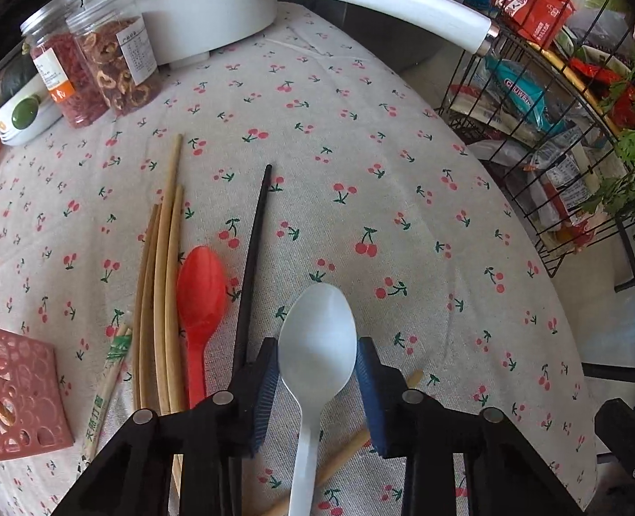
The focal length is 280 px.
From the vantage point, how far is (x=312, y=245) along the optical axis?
148 mm

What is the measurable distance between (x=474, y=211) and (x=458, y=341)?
0.303ft

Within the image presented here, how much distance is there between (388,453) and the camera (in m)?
0.057

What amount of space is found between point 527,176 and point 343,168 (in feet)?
0.899

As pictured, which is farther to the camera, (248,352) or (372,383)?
(248,352)

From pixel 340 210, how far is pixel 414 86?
81.8cm

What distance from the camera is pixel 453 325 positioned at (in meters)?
0.137

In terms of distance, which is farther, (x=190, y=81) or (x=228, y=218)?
(x=190, y=81)

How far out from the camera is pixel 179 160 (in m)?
0.162

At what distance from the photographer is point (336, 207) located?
159 mm

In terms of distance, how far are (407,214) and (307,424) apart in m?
0.131

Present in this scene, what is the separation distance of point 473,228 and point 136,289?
21.0cm

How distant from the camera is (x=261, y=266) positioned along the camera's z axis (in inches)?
5.56

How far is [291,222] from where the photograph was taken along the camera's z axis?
0.152m

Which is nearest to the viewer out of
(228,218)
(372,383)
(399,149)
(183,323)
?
(372,383)

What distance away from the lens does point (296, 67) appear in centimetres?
21.3

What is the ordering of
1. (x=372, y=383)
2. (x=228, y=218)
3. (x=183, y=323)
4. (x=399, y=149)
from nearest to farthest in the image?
1. (x=372, y=383)
2. (x=183, y=323)
3. (x=228, y=218)
4. (x=399, y=149)

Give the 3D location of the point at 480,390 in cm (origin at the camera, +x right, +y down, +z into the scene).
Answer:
(9.4, 7.4, 12.2)

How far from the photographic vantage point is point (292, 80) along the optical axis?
20.4cm

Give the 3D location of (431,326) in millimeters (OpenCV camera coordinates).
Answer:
(62, 37, 136)

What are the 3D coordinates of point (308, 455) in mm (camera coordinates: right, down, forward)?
(-4, 90, 101)

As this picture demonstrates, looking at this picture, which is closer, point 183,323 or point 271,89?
point 183,323
